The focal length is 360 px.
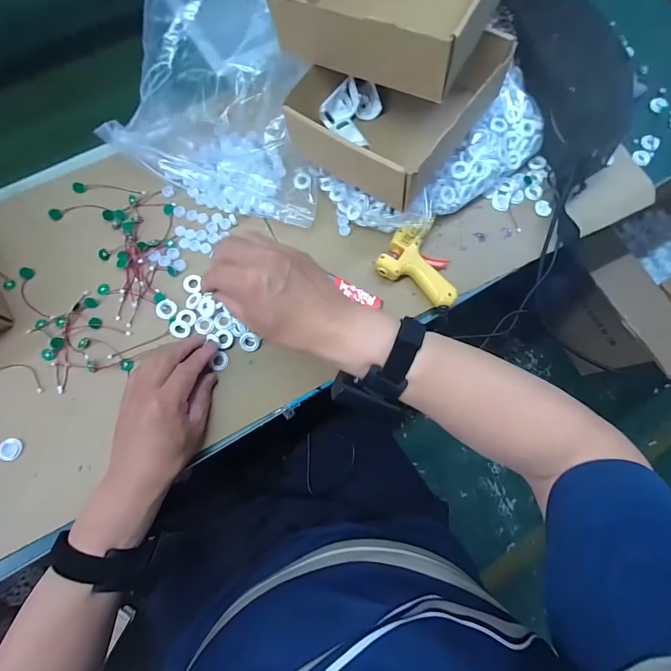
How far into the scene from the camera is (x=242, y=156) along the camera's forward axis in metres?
0.475

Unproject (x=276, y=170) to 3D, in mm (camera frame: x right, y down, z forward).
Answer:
(-78, -220, 485)

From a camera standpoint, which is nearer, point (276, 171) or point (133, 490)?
point (133, 490)

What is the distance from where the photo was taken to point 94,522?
336 mm

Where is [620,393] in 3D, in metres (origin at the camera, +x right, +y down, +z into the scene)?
(0.901, 0.184, 1.153)

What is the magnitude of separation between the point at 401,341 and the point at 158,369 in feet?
0.813

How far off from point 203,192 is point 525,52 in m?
0.485

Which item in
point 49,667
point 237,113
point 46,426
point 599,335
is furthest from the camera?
point 599,335

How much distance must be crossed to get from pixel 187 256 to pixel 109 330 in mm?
128

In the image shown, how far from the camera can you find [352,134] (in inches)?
17.48

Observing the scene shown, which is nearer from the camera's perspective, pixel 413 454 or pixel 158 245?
pixel 158 245

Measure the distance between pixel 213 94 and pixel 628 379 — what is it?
4.442ft

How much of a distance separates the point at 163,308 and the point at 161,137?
22.1 centimetres

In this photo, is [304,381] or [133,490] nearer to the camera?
[133,490]

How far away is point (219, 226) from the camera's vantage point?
0.473 m

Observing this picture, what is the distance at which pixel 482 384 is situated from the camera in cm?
31.8

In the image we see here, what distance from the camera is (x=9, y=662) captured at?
0.282 meters

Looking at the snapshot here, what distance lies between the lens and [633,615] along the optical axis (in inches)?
7.86

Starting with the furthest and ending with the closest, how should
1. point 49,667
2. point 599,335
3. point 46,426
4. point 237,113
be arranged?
point 599,335 > point 237,113 > point 46,426 > point 49,667

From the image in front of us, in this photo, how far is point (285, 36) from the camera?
1.339 feet

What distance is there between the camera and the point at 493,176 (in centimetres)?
47.9

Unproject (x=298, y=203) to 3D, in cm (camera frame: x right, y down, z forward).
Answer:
(-4.8, -17.1, 47.2)

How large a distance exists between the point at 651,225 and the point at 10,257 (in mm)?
1418
